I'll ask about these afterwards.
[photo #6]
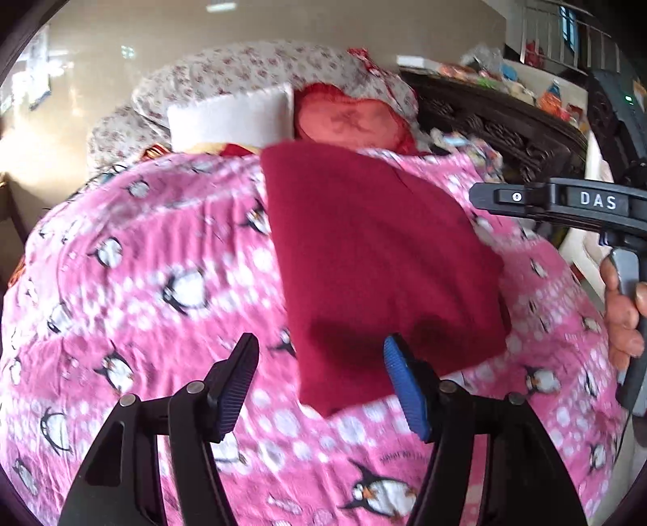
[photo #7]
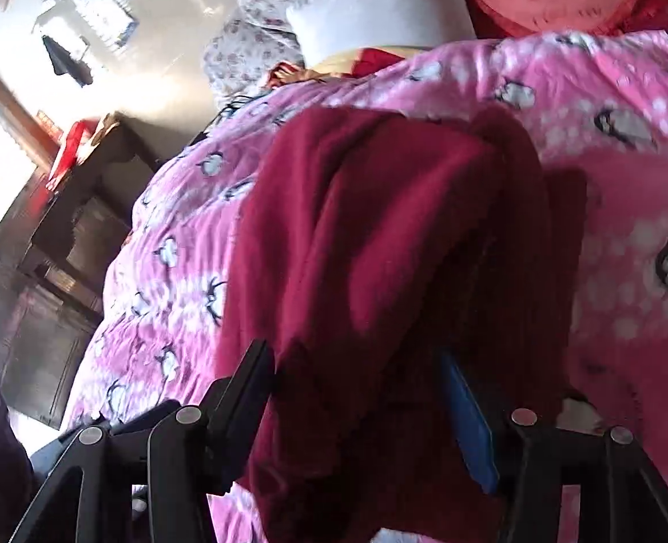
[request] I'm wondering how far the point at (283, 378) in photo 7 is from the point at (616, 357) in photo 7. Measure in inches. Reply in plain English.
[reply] Measured in 3D, the distance from the point at (616, 357) in photo 7 to the point at (283, 378) in photo 7 is 6.1 inches.
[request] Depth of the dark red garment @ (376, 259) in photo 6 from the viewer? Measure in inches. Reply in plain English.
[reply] Seen from the camera, the dark red garment @ (376, 259) in photo 6 lies at a depth of 6.7 inches.
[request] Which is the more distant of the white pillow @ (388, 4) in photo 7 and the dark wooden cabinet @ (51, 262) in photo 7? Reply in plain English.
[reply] For the white pillow @ (388, 4) in photo 7 versus the dark wooden cabinet @ (51, 262) in photo 7, the deeper object is the dark wooden cabinet.
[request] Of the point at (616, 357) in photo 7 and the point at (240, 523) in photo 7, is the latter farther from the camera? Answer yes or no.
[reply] Yes.
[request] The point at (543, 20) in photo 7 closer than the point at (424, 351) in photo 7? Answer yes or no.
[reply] No.
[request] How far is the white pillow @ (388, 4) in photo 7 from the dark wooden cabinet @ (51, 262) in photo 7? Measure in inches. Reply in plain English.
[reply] The estimated distance from the dark wooden cabinet @ (51, 262) in photo 7 to the white pillow @ (388, 4) in photo 7 is 65.6 inches.
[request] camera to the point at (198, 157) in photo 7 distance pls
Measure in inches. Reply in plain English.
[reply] The point at (198, 157) in photo 7 appears at a camera distance of 17.9 inches.
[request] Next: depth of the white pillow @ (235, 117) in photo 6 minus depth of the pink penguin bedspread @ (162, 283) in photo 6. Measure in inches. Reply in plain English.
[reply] The range offset of the white pillow @ (235, 117) in photo 6 beyond the pink penguin bedspread @ (162, 283) in photo 6 is 14.6 inches.
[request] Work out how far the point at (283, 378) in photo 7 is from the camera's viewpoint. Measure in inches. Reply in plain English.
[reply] Looking through the camera, the point at (283, 378) in photo 7 is about 4.3 inches away.
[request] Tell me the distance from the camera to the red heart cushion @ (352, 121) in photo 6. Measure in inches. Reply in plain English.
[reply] The depth of the red heart cushion @ (352, 121) in photo 6 is 26.8 inches.
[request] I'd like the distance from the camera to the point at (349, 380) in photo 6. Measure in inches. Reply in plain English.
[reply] The point at (349, 380) in photo 6 has a depth from the camera of 5.5 inches.
